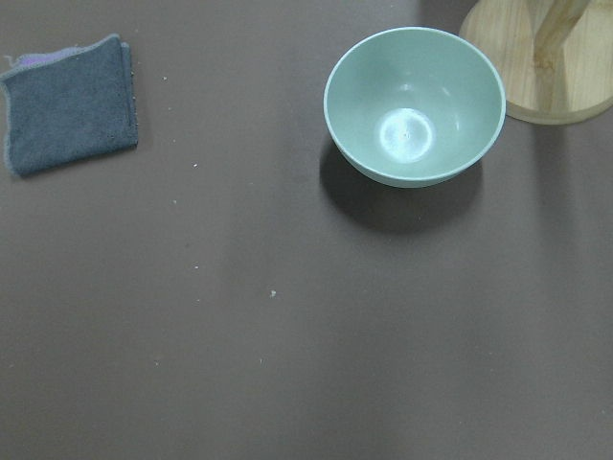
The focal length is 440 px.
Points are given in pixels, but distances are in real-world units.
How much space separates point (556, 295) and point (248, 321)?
23.7 centimetres

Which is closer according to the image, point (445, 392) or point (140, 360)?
point (445, 392)

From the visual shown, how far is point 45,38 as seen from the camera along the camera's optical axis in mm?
462

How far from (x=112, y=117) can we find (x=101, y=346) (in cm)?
20.6

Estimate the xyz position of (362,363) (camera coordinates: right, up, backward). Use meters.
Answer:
(0.041, -0.102, -0.335)

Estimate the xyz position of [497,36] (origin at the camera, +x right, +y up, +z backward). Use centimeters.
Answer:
(16.9, 17.1, -39.4)

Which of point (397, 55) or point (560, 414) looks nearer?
point (560, 414)

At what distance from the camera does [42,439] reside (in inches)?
13.50

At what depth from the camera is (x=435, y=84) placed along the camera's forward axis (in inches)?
14.69

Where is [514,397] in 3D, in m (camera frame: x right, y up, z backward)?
(0.148, -0.121, -0.317)

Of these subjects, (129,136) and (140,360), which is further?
(129,136)

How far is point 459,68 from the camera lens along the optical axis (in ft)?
1.166

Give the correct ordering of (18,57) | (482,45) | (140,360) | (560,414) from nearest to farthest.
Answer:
(560,414) < (140,360) < (482,45) < (18,57)

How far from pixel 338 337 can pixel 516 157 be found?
210 millimetres

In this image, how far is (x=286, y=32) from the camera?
0.432 metres

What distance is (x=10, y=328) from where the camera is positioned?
37.2cm

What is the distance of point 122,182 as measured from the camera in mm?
402

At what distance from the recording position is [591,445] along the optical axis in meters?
0.303

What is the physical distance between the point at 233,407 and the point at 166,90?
0.965ft

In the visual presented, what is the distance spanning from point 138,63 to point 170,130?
0.087 metres

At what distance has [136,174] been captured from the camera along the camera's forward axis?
0.402 m

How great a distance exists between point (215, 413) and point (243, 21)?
362mm

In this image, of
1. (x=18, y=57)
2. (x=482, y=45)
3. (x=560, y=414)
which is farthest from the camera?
(x=18, y=57)
